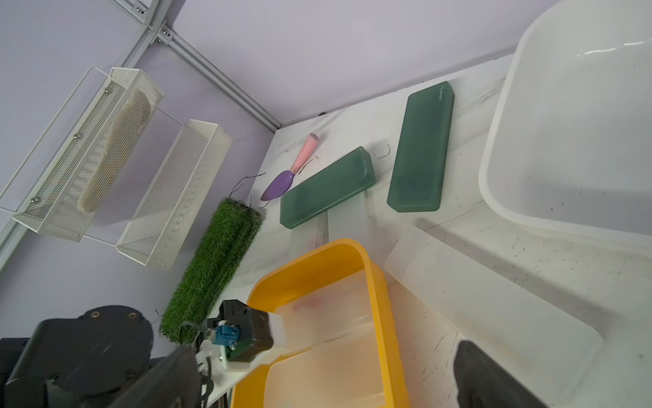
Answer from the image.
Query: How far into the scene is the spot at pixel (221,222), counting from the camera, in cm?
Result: 66.0 cm
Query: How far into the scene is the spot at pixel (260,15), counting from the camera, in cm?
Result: 53.9 cm
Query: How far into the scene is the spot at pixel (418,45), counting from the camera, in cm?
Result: 47.0 cm
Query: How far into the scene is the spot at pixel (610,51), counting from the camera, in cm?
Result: 29.7 cm
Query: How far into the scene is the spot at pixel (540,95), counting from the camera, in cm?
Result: 32.4 cm
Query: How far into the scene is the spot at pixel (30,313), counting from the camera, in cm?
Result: 53.8 cm
